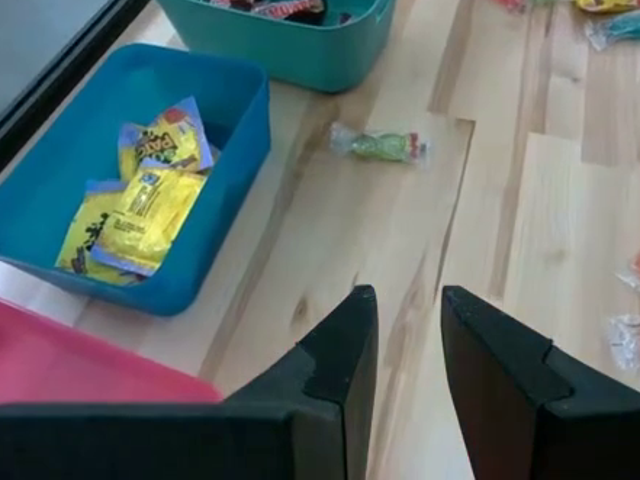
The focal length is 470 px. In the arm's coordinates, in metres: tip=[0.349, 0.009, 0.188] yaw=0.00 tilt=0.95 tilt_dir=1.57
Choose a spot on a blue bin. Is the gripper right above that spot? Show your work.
Blue bin: pixel (74, 197)
Spot straight below the gripper: (384, 447)
Offset right in the picture ≈ -0.222 m
Offset up in the picture ≈ 0.161 m
Picture right, in the arm's axes = (cos(yaw), sin(yaw)) = (cos(0.00), sin(0.00)) = (1.000, 0.000)
Picture up, in the arm's axes = (-sin(yaw), cos(yaw)) = (0.000, 1.000)
Move = offset right * picture right + offset up * picture up = -0.222 * (1.000, 0.000) + 0.161 * (0.000, 1.000) = (-0.222, 0.161) m
Goal = tip + move = (0.349, 0.009) + (-0.222, 0.161) = (0.127, 0.170) m
Distance to move = sqrt((-0.222)^2 + 0.161^2) = 0.274 m
Lined up (within 0.02 m)? 0.274 >= 0.02, so no
